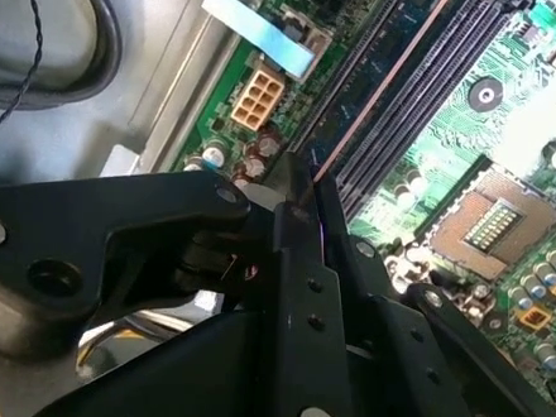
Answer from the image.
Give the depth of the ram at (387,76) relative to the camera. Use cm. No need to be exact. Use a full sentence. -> Along the camera's viewing axis, the ram at (387,76) is 16 centimeters out.
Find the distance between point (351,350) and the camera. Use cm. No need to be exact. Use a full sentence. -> The distance from the camera to point (351,350) is 9 centimeters.
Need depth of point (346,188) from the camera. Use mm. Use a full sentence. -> Looking through the camera, point (346,188) is about 180 millimeters away.
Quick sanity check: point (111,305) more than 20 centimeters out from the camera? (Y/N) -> N.
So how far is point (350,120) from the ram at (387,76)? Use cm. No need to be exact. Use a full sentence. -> Going straight from point (350,120) to the ram at (387,76) covers 2 centimeters.
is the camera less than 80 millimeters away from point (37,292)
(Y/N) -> Y.
